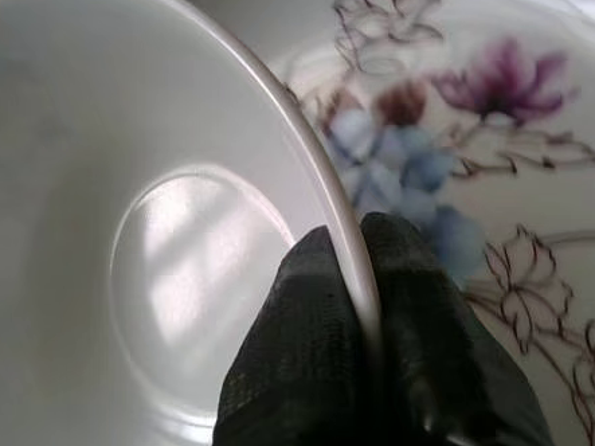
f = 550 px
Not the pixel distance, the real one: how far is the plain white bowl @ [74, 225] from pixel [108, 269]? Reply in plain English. Roughly 1.5 centimeters.
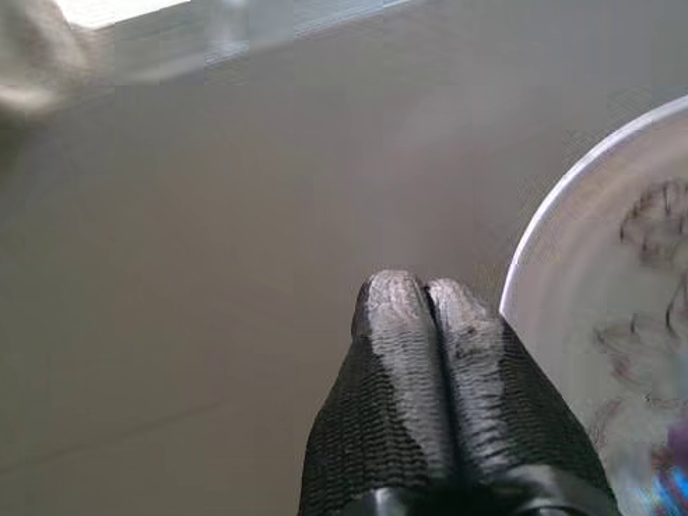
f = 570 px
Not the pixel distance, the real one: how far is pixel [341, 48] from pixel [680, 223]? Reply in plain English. Roughly 23.2 centimeters.
